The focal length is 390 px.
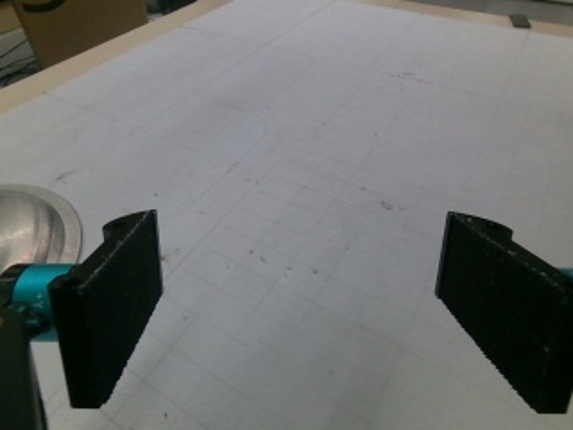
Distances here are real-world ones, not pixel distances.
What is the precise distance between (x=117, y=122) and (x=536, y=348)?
344 mm

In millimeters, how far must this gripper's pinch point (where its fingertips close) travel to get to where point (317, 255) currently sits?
122

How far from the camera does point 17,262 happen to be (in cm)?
21.9

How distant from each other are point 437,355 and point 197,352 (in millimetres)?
116

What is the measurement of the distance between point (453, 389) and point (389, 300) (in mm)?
51

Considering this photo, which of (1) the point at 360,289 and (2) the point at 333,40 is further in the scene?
(2) the point at 333,40

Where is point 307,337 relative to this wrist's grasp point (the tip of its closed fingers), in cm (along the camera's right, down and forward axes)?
(0.8, 5.4, 8.2)

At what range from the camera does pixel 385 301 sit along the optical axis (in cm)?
21.2

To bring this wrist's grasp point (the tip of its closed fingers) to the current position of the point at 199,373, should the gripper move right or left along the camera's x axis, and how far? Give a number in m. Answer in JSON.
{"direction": "left", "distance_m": 0.043}

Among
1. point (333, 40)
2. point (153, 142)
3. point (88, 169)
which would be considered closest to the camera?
point (88, 169)

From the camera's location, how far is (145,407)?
16.8cm

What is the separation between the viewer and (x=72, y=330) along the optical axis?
6.7 centimetres

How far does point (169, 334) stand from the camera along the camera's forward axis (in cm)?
19.3

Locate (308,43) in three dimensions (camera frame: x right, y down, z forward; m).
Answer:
(0.026, -0.205, 0.467)

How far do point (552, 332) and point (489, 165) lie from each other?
0.263m

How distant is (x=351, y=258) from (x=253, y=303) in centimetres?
6.5

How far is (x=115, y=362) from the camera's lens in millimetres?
76

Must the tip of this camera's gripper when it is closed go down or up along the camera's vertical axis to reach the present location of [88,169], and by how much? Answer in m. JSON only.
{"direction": "up", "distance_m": 0.042}

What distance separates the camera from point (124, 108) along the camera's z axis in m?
0.352

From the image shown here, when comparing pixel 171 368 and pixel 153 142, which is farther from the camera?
pixel 153 142

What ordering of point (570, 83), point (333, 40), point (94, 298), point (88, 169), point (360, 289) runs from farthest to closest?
point (333, 40) > point (570, 83) > point (88, 169) > point (360, 289) > point (94, 298)

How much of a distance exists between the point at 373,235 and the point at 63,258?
189 millimetres

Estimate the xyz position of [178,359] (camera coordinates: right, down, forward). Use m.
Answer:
(-0.052, 0.070, 0.184)

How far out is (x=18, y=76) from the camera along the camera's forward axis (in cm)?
165.3

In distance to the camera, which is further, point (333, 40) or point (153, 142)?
point (333, 40)

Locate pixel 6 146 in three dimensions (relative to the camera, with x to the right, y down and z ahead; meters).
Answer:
(-0.232, -0.057, 0.306)

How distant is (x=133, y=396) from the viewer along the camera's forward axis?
6.71 inches
